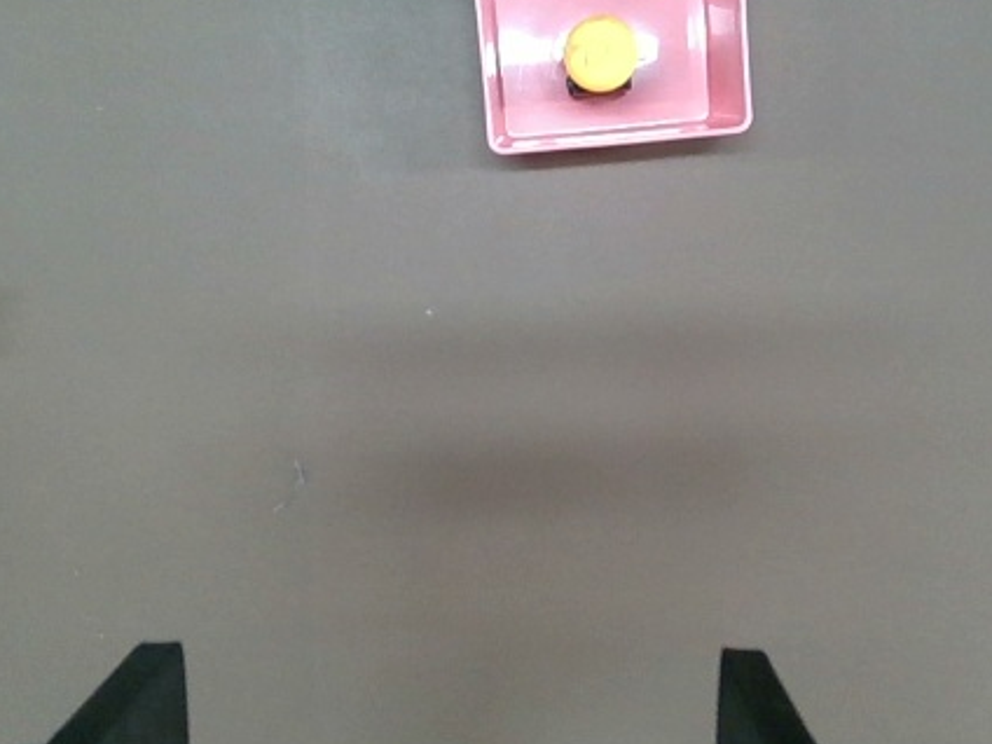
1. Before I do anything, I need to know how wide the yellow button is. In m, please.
Approximately 0.038m
